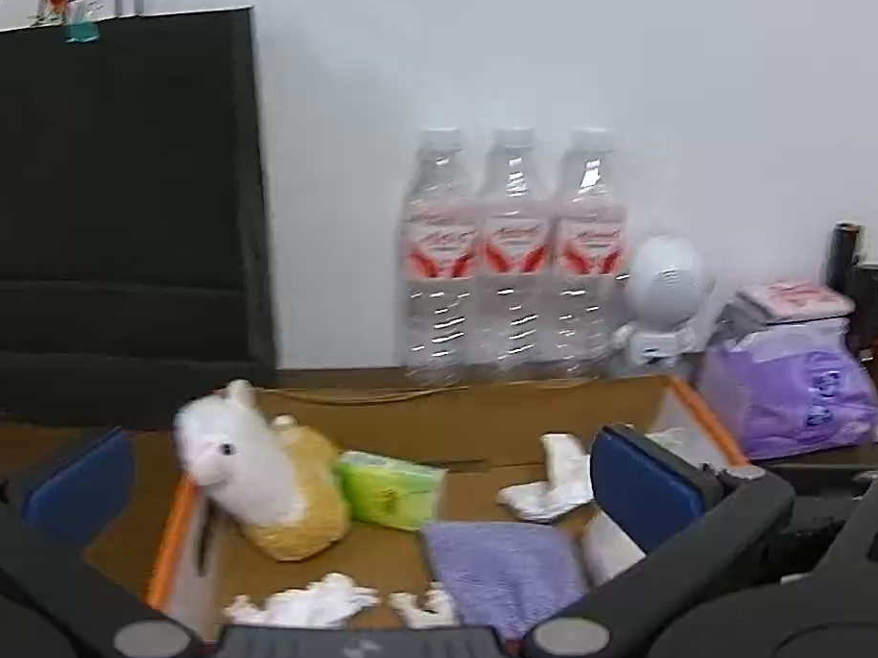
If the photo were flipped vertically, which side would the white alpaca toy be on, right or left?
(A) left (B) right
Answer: (A) left
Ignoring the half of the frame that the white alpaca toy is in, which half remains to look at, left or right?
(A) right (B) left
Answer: (A) right
